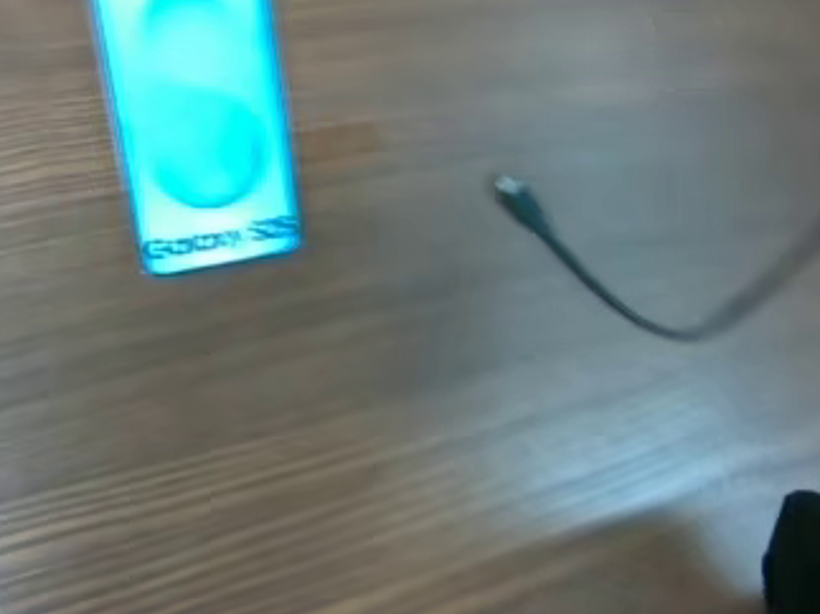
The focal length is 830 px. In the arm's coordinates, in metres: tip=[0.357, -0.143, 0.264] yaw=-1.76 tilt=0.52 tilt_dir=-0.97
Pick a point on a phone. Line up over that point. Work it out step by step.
Phone: at (189, 62)
Where the gripper would land: (130, 267)
Gap right in the image ≈ 0.024 m
Gap up in the image ≈ 0.087 m
Image right, in the arm's axes = (cos(yaw), sin(yaw)) = (cos(-1.76), sin(-1.76)) = (-0.188, -0.982)
Image up, in the arm's axes = (-sin(yaw), cos(yaw)) = (0.982, -0.188)
Move = gap right * image right + gap up * image up = 0.024 * (-0.188, -0.982) + 0.087 * (0.982, -0.188) = (0.081, -0.040) m
New position = tip + move = (0.357, -0.143) + (0.081, -0.040) = (0.438, -0.183) m
Distance to move = sqrt(0.081^2 + (-0.040)^2) = 0.090 m
Lined up before moving (within 0.02 m)? 0.090 >= 0.02, so no
